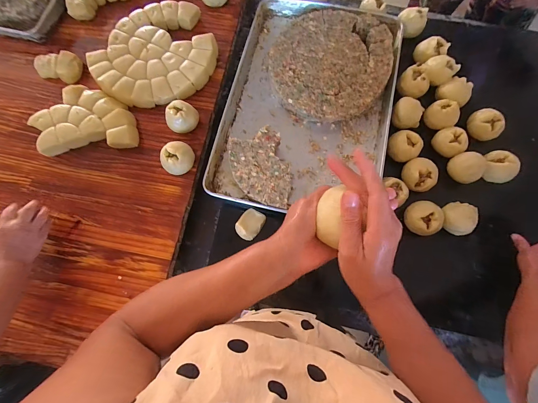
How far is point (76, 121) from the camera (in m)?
0.642
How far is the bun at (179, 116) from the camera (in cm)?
64.6
